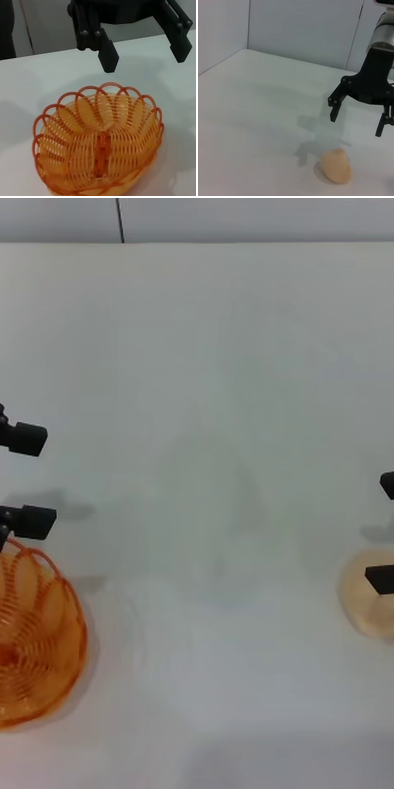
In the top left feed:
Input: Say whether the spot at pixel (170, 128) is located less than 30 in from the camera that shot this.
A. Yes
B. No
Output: A.
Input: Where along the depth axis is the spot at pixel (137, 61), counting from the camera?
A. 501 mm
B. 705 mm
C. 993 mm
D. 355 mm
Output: B.
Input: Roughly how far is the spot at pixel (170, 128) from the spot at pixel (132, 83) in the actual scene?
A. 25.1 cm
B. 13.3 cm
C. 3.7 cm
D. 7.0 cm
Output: B.
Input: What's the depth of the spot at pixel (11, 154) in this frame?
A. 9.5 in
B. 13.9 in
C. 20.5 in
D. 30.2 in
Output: C.
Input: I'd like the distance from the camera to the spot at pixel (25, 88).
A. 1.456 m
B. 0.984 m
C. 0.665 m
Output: C.
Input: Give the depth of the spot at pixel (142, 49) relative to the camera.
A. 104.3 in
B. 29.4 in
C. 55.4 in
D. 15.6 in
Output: B.
